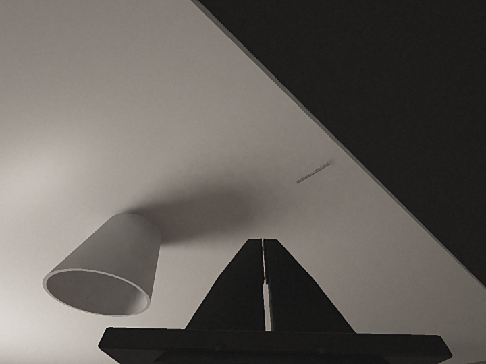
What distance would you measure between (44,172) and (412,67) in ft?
4.477

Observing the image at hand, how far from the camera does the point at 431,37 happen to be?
35.23 inches

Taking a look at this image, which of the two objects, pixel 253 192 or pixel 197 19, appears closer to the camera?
pixel 197 19

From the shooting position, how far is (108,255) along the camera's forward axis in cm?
17.7

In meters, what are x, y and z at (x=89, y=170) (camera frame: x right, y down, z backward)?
(-0.148, -0.011, -0.196)

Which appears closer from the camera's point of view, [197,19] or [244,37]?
[197,19]

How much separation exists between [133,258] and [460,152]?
1770mm

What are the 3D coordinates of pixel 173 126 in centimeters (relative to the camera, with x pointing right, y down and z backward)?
(-5.8, -4.6, -16.9)

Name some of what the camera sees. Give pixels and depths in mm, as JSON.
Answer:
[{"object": "cup", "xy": [114, 256], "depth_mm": 178}]

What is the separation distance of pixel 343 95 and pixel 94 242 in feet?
3.883

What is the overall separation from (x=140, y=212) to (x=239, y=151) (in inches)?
5.38

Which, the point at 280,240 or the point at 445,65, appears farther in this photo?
the point at 445,65

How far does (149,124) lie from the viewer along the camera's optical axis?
0.169 m

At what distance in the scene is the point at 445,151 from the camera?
122.1 centimetres

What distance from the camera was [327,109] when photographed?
3.548 feet

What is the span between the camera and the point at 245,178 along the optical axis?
0.658 feet

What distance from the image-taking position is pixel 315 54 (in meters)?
0.937

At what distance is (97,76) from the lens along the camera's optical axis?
14.8 cm
